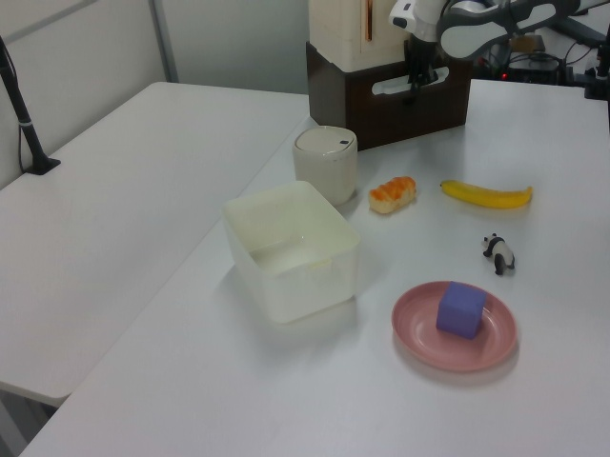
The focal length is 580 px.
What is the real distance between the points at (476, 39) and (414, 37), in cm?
21.4
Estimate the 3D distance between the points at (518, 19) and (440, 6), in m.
0.19
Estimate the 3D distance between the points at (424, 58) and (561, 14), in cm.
34.6
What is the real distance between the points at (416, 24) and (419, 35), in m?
0.03
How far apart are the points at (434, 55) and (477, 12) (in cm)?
22.4
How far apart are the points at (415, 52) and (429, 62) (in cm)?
4.0
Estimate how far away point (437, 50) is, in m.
1.25
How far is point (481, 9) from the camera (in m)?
1.05
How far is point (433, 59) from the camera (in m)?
1.27
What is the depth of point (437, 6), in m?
1.13
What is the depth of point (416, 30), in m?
1.21
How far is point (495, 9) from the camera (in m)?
1.01
